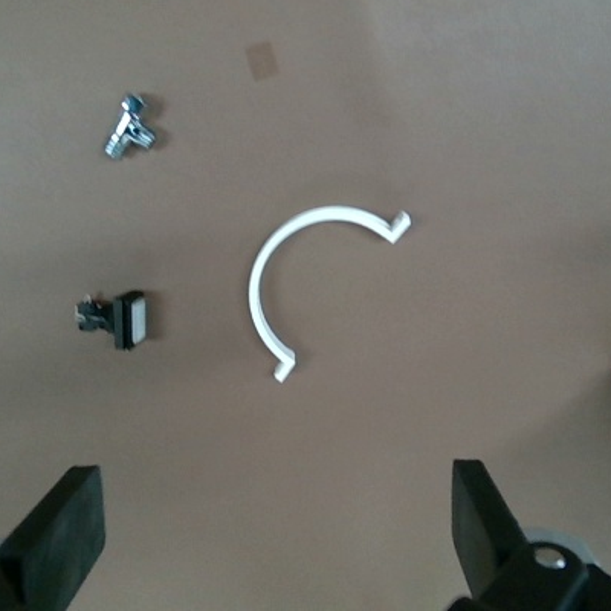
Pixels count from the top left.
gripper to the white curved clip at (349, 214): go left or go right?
Right.
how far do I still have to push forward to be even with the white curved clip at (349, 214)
39.0 cm.
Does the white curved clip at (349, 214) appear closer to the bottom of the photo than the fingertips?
No.
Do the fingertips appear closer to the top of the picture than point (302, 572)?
Yes.
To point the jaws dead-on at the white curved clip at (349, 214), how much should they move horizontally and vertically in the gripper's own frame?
Right by 3.8 cm, up by 6.2 cm.
